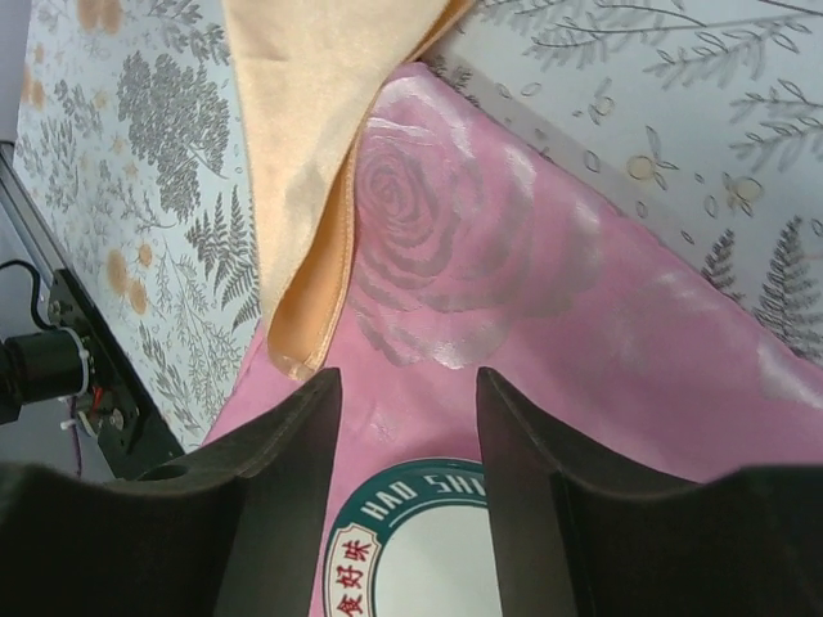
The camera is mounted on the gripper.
Q: In a straight line, how far is the plate @ <409, 553> from the fingertips?
a: 143 millimeters b: 217 millimeters
A: a
